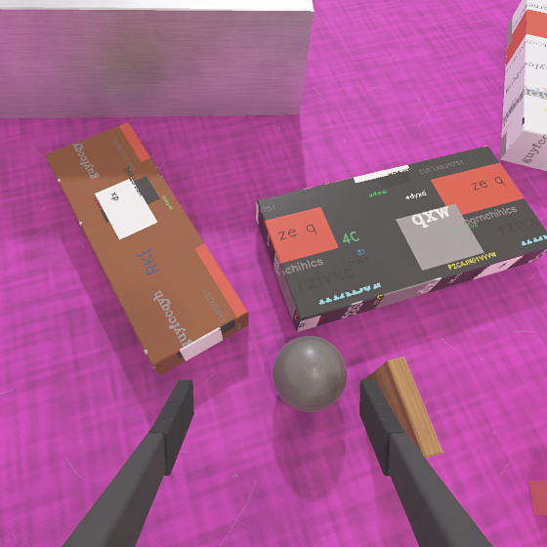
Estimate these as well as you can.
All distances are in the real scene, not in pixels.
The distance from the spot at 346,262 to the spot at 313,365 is 2.9 in.
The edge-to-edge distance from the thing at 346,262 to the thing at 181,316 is 1.0 in.
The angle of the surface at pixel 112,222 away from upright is 90°.
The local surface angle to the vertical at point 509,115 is 0°.
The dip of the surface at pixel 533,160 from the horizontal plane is 90°.
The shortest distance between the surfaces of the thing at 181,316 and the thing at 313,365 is 1.1 in.
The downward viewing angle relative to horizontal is 64°.
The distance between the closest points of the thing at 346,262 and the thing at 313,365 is 0.4 in.
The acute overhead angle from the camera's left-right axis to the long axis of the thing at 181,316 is 58°.
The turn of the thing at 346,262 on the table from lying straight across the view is 18°.
